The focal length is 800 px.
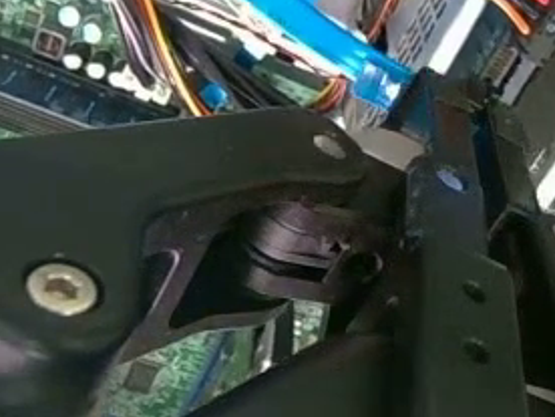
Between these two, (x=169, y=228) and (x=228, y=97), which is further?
(x=228, y=97)

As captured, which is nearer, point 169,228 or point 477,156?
point 169,228

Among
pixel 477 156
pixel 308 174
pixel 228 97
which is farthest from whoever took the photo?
pixel 228 97

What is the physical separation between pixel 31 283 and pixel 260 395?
0.073 feet

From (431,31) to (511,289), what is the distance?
4.89 inches

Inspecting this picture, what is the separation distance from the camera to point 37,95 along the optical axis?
12.45 inches

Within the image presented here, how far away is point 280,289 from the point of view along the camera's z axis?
111mm

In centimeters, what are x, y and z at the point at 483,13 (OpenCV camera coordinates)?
(4.7, -4.5, 17.7)

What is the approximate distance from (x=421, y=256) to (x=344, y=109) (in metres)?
0.187

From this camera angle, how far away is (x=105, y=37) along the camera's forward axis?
1.069ft

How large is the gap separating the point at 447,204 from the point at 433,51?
8.6cm

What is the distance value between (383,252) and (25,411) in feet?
0.185

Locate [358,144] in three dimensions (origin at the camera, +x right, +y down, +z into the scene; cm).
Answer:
(1.3, -1.0, 12.3)

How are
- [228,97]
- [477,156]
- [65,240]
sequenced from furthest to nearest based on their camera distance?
[228,97]
[477,156]
[65,240]

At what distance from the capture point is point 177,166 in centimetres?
9.5

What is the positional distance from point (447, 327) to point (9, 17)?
285 mm

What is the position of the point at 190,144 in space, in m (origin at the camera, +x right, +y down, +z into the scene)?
(-0.010, -0.008, 0.099)

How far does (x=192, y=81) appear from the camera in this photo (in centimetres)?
28.5

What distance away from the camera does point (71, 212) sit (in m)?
0.082

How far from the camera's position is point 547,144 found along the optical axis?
18.5cm

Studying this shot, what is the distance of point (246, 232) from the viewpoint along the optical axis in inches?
4.28

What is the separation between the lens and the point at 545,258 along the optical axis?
11.3 centimetres

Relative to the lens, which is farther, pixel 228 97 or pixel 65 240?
pixel 228 97
